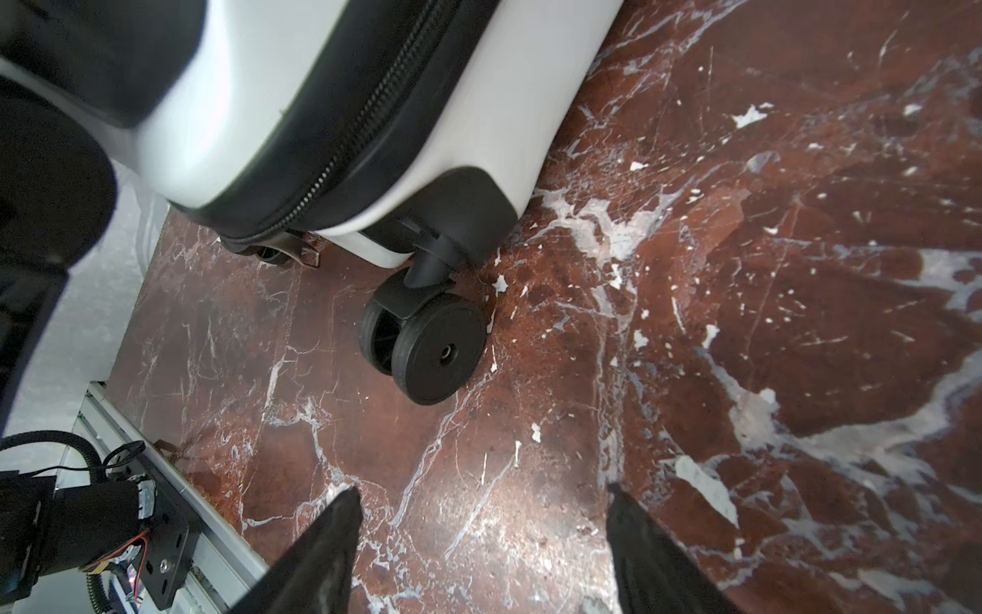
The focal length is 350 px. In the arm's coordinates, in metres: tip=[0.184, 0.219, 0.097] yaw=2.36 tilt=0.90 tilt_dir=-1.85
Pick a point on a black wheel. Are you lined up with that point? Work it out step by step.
Black wheel: pixel (438, 348)
Going straight down, the gripper lands at: (569, 469)
Error right in the image: about -0.050 m
Error up in the image: about 0.053 m
Image right, in the arm's axes = (cos(yaw), sin(yaw)) = (cos(2.36), sin(2.36)) = (-0.710, 0.704)
Image up, in the arm's axes = (-sin(yaw), cos(yaw)) = (-0.704, -0.710)
Move = error right * image right + error up * image up = -0.050 * (-0.710, 0.704) + 0.053 * (-0.704, -0.710) = (-0.002, -0.073) m
Target = tip + move = (0.184, 0.219) + (-0.002, -0.073) = (0.182, 0.146) m
Distance to move = sqrt((-0.002)^2 + (-0.073)^2) = 0.073 m
Lined up (within 0.02 m)? 0.073 >= 0.02, so no
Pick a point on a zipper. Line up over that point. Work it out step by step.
Zipper: pixel (417, 47)
Going straight down, the gripper lands at: (569, 469)
Error right in the image: about 0.000 m
Error up in the image: about 0.120 m
Image right, in the arm's axes = (cos(yaw), sin(yaw)) = (cos(2.36), sin(2.36)) = (-0.710, 0.704)
Image up, in the arm's axes = (-sin(yaw), cos(yaw)) = (-0.704, -0.710)
Move = error right * image right + error up * image up = 0.000 * (-0.710, 0.704) + 0.120 * (-0.704, -0.710) = (-0.084, -0.085) m
Target = tip + move = (0.184, 0.219) + (-0.084, -0.085) = (0.100, 0.134) m
Distance to move = sqrt((-0.084)^2 + (-0.085)^2) = 0.120 m
Lined up before the move (within 0.02 m)? 0.120 >= 0.02, so no
